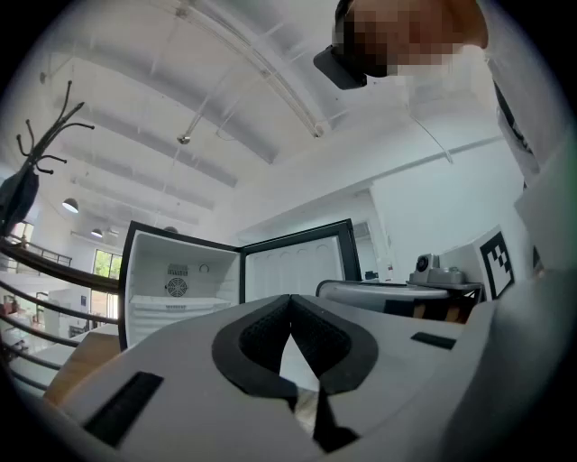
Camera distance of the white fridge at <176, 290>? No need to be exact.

Roughly 20 inches.

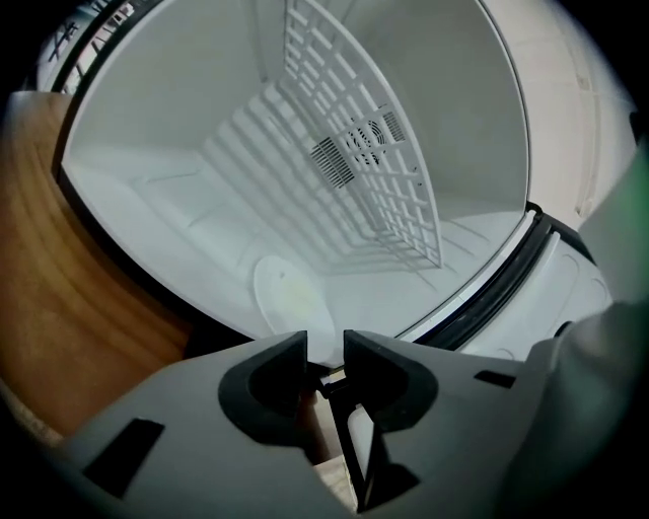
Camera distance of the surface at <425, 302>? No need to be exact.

Roughly 7 inches.

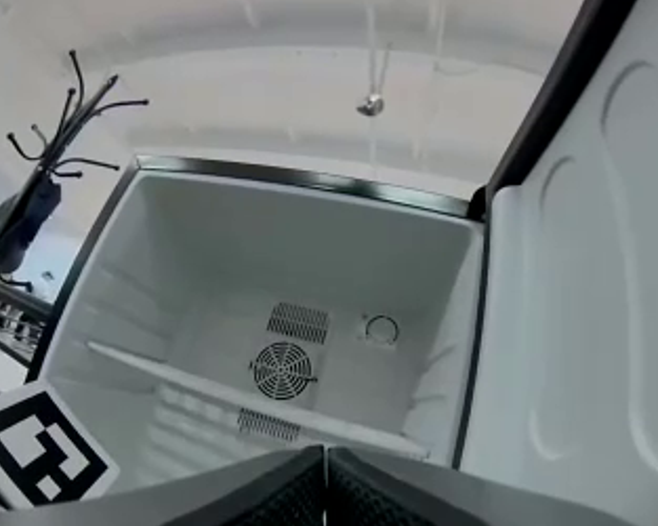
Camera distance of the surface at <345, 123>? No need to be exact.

Roughly 118 inches.

